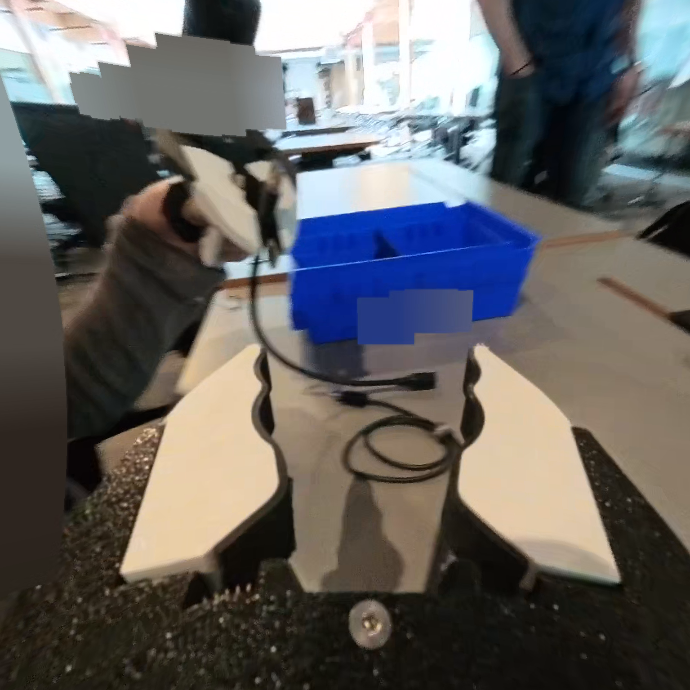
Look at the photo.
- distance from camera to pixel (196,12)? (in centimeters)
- 23.8 centimeters.
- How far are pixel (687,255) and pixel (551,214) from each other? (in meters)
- 1.877 meters.
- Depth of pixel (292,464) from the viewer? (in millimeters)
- 302 millimeters.
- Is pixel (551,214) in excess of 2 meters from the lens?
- Nope.
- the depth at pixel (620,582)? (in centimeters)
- 5.3 centimeters.
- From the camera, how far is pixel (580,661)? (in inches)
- 1.6 inches.
